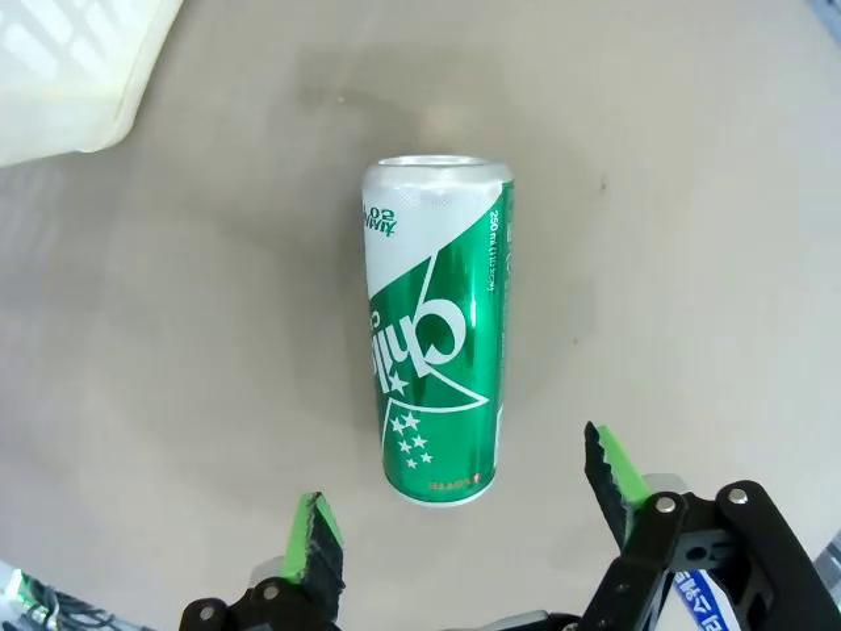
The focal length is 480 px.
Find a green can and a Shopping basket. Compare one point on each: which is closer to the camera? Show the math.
Green can: at (438, 330), depth ≈ 15.3 cm
Shopping basket: at (66, 66), depth ≈ 9.6 cm
Comparison: 9.6 < 15.3
Answer: Shopping basket
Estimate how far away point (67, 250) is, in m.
0.172
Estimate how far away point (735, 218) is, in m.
0.203
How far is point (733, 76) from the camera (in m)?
0.170
